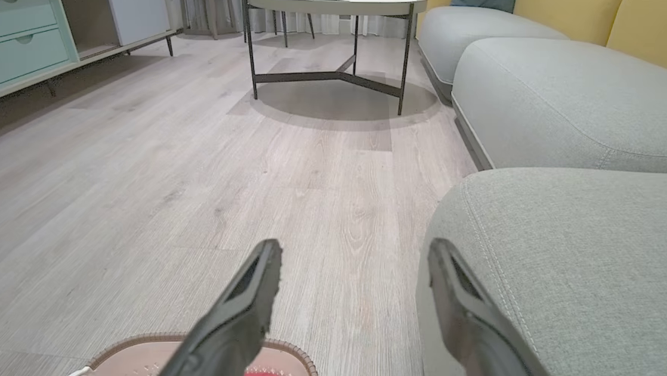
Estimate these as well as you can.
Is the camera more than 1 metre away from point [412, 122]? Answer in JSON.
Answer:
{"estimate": true}
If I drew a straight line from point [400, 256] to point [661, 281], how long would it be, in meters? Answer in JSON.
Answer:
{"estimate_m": 0.59}
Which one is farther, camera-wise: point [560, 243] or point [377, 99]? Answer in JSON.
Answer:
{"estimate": "point [377, 99]"}
